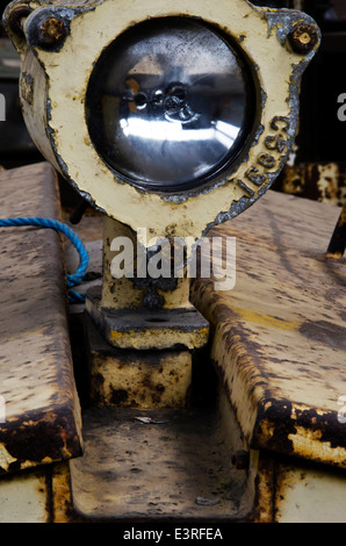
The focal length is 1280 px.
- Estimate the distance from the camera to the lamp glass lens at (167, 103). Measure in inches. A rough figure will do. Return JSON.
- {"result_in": 42}
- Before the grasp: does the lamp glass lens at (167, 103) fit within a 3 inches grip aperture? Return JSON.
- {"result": false}
